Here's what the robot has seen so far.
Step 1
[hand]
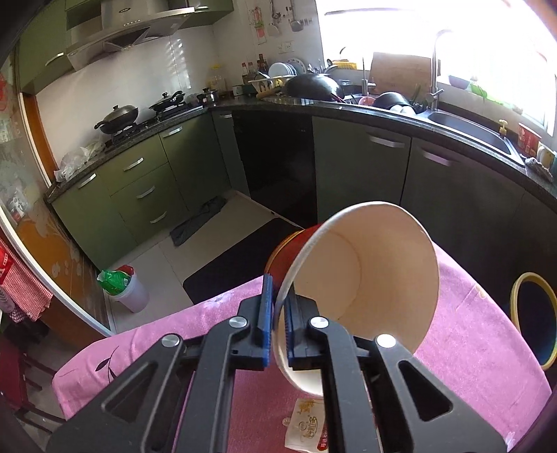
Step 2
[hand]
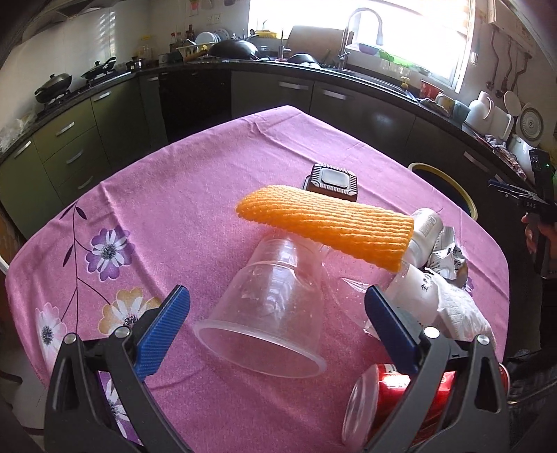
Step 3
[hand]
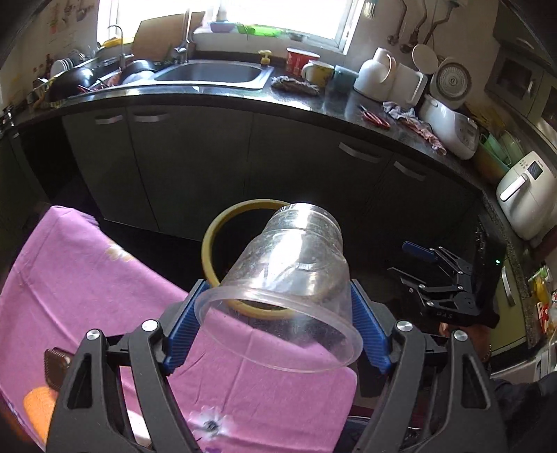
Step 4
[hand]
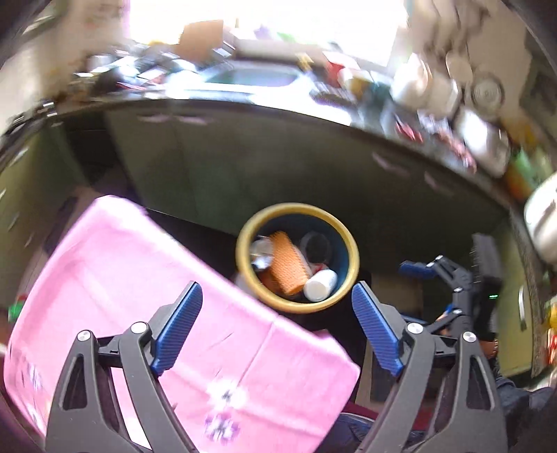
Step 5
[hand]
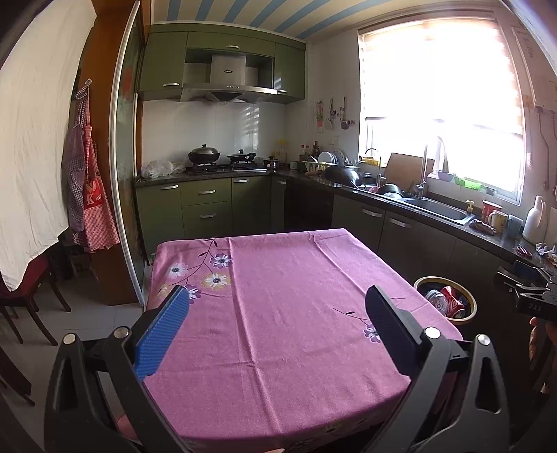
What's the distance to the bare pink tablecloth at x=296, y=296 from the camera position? Roughly 435 millimeters.
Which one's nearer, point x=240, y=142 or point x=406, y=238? Point x=406, y=238.
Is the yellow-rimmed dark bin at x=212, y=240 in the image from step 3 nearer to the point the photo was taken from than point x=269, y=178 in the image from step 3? Yep.
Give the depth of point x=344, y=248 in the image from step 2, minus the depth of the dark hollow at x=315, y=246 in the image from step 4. -357 millimeters.
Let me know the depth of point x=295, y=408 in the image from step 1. Roughly 146 millimeters.
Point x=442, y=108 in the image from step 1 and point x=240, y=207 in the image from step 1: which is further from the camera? Point x=240, y=207 in the image from step 1.
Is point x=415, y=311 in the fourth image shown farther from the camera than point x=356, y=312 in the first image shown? Yep.
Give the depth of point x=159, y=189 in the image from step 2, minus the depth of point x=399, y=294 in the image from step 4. -807 millimeters.
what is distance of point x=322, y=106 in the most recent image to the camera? Roughly 1988 millimeters.
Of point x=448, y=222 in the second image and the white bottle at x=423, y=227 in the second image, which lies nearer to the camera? The white bottle at x=423, y=227 in the second image.
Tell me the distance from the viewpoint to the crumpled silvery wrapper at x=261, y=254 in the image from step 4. Roughly 450 millimeters.
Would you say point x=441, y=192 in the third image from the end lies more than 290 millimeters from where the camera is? Yep.
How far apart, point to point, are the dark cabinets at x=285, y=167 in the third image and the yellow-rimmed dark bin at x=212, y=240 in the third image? Roughly 378 millimeters.
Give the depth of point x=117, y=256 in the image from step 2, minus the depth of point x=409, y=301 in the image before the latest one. -846 millimeters.
